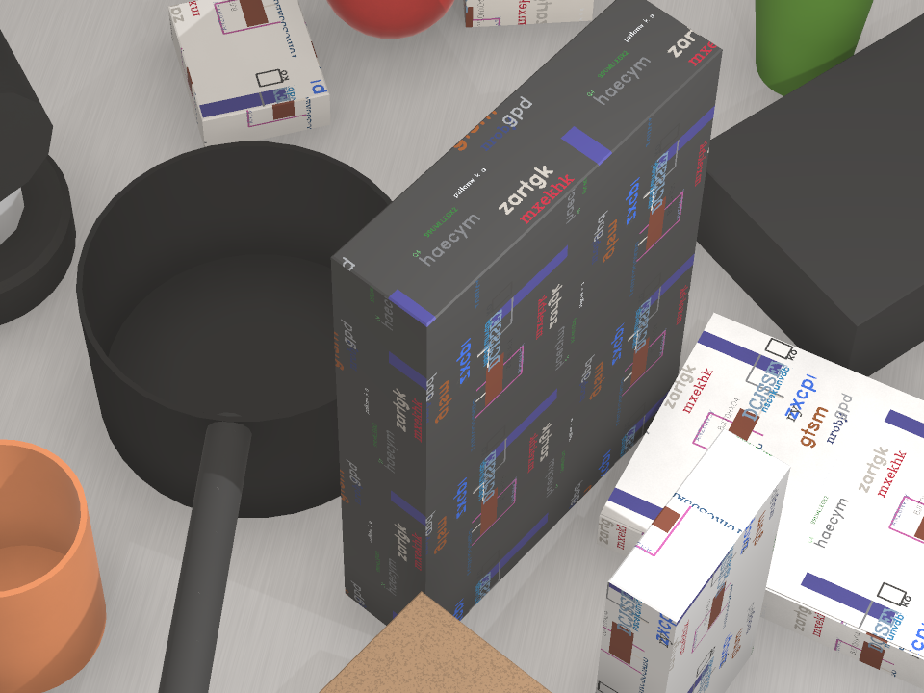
1. Compute the depth of point (596, 360) in camera coordinates. I need it in feet. Round it. Digits only.
4
2. Of the box at (520, 312) and the pot at (218, 337), is the latter farther from the camera? Reply YES or NO.
YES
3. the depth at point (487, 572) in feet? Round it. Digits only.
5
4. How far does point (142, 390) lie from the point of view of this shot in feet? Round it. Digits only.
5
5. the camera and point (138, 361) more than 2.1 feet apart? Reply YES or NO.
YES
6. Please report the distance between the lens and point (474, 313). I need it in feet. Round it. Digits only.
4
7. Seen from the camera, which is farther off, point (454, 627) or point (785, 101)?
point (785, 101)
8. What's the length of the vector from point (474, 313) to the pot at (218, 337) in feet? Round it. Digits only.
1
